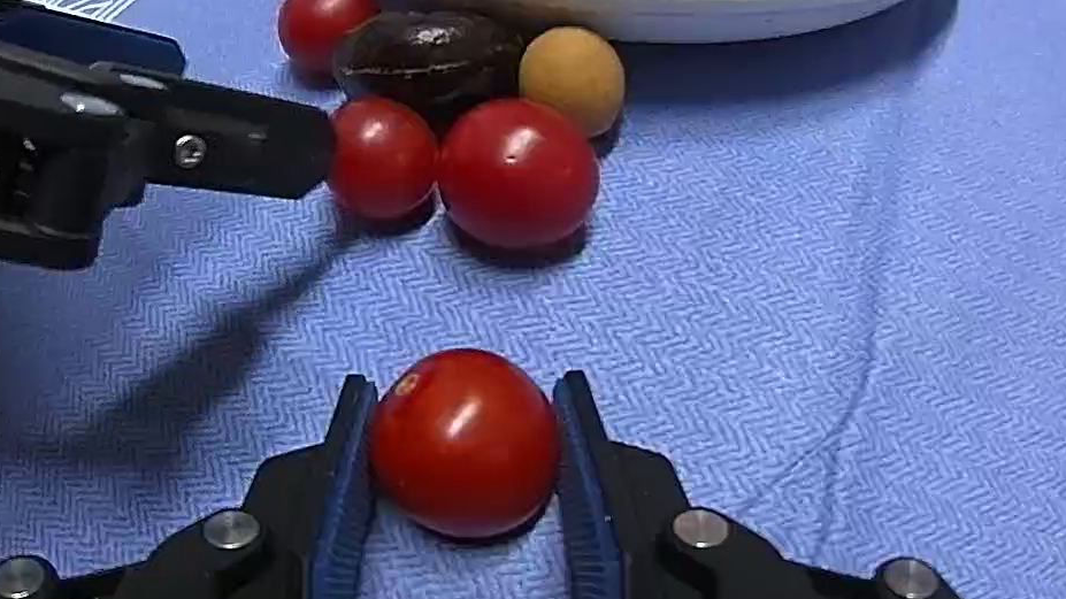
The red fruit located at (461, 439) has a width of 31 millimeters.
